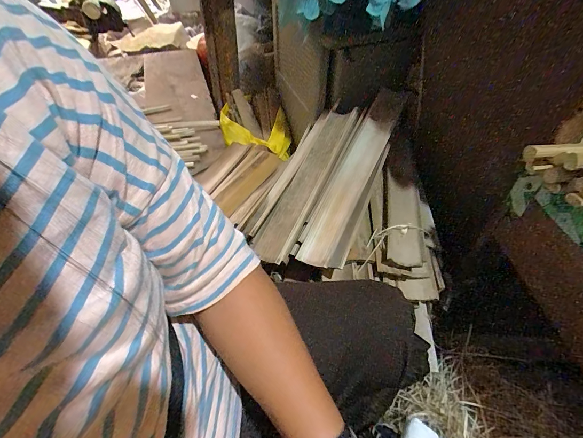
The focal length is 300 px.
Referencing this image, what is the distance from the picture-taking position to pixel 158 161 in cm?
24.5

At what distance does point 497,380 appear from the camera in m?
0.595

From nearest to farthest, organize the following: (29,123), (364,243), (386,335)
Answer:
(29,123), (386,335), (364,243)

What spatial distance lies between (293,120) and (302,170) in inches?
19.05

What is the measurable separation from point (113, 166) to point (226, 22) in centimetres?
100.4

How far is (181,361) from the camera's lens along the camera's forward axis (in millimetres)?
289

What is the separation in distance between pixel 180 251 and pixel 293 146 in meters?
0.956

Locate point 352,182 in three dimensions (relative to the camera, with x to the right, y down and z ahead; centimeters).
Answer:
(12.7, -7.7, 63.6)

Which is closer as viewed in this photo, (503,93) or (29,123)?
(29,123)

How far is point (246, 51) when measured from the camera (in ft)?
3.866

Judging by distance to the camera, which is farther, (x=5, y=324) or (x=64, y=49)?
(x=64, y=49)

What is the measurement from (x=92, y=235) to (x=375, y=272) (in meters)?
0.503

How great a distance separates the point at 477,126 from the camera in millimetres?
501

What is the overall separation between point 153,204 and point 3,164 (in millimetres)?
96

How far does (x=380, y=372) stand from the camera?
534 millimetres

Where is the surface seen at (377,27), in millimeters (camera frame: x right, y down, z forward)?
(168, -376, 596)

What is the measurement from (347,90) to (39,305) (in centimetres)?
82.5

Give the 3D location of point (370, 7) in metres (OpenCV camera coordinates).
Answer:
(0.159, -0.424, 0.609)

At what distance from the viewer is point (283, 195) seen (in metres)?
0.662

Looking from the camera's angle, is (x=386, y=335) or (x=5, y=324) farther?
(x=386, y=335)

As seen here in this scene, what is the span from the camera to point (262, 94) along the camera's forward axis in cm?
116.0

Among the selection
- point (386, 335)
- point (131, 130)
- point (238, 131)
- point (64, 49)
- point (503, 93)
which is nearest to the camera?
point (64, 49)

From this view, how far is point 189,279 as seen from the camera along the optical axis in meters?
0.281
